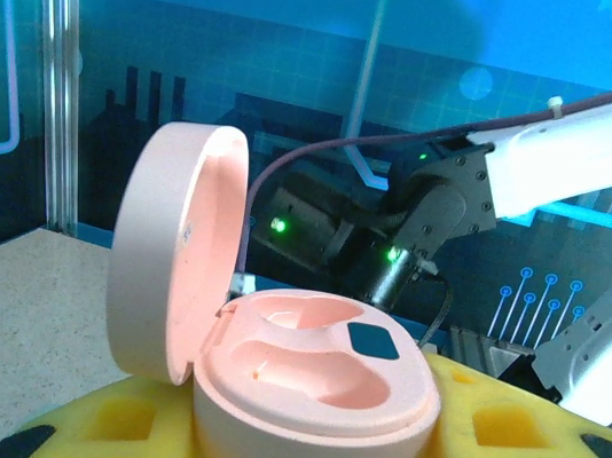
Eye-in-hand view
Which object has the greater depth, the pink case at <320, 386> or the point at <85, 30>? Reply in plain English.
The point at <85, 30> is more distant.

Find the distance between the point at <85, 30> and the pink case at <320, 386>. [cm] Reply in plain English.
82.2 centimeters or so.

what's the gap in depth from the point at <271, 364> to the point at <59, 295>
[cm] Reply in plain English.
Looks like 54.9 centimeters.

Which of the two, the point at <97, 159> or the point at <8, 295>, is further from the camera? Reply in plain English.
The point at <97, 159>, it's more distant.

